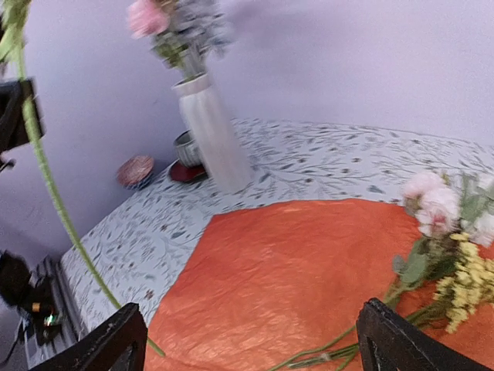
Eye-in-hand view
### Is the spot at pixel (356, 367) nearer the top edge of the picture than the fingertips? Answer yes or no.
no

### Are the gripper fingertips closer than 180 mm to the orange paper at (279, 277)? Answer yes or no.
no

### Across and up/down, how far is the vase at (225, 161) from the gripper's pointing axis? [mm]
left 42 mm; down 85 mm

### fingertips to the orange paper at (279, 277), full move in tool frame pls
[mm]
right 40 mm; down 162 mm; forward 181 mm

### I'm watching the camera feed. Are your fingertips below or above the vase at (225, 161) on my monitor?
below

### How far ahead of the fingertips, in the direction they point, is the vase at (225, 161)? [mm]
403 mm

